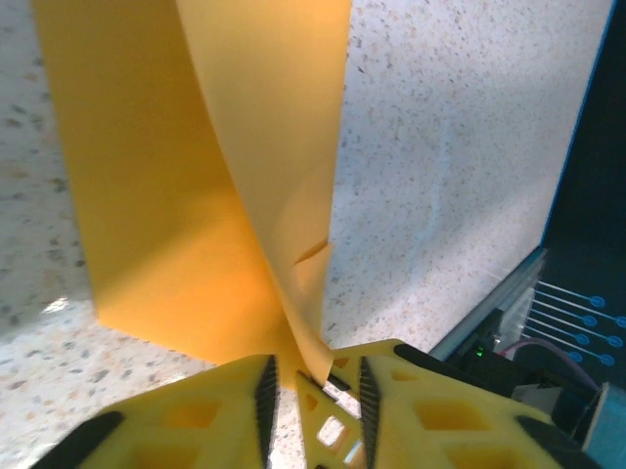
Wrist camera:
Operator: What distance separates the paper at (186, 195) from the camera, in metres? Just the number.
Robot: 0.114
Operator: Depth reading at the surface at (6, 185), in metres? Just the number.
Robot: 0.084
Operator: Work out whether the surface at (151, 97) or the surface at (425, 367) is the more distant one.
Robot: surface at (425, 367)
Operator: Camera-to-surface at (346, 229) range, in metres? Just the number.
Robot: 0.185
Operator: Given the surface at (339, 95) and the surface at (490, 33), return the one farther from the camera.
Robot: surface at (490, 33)
